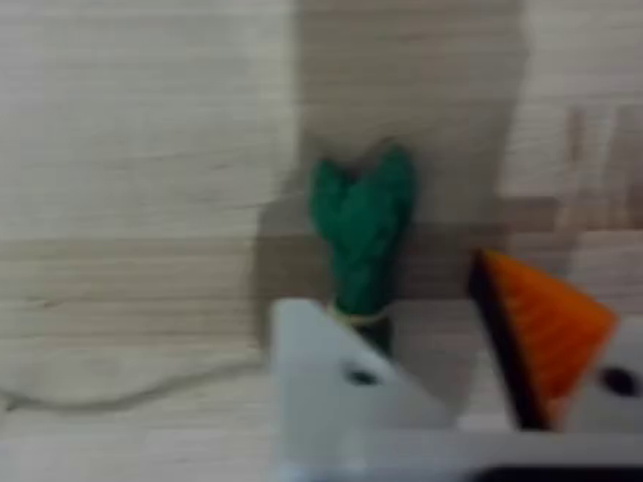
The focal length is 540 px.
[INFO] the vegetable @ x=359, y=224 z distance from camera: 16.1cm
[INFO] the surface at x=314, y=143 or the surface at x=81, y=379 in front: The surface at x=314, y=143
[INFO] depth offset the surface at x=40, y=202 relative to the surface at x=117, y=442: -5.2cm
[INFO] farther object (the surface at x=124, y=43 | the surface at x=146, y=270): The surface at x=146, y=270
